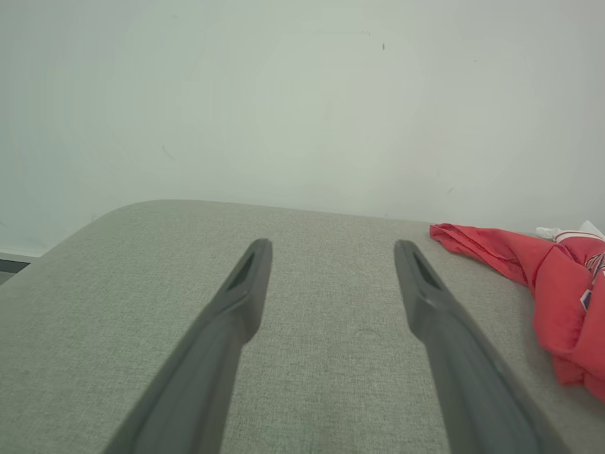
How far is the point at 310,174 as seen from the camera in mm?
607

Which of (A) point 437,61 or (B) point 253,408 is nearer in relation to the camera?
(B) point 253,408

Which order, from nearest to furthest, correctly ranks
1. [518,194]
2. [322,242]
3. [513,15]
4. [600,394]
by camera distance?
1. [600,394]
2. [322,242]
3. [513,15]
4. [518,194]

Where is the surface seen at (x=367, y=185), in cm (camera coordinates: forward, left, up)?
(60.8, -12.9, 8.3)

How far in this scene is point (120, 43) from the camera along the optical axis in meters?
0.53

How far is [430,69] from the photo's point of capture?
50.4cm

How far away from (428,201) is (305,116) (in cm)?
30.0

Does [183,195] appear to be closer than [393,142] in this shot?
No

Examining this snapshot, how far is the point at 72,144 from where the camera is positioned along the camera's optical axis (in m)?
0.62

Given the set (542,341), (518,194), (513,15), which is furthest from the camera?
(518,194)

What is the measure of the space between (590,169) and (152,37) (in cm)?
85.4

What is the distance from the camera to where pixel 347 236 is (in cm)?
38.4

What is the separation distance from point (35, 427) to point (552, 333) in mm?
359

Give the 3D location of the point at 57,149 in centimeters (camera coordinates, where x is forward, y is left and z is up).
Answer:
(62.4, 49.6, 15.6)

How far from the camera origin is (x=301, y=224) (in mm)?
409

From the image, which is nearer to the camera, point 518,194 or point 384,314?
point 384,314

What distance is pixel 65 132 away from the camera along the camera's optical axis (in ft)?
1.99

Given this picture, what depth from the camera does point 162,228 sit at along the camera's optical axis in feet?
1.28

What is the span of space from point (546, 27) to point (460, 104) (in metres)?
0.18

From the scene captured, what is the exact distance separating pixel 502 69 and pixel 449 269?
405 millimetres

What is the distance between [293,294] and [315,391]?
0.09 m

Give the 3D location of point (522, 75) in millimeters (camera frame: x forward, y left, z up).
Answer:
(494, -383, 265)

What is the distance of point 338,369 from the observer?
21.9cm
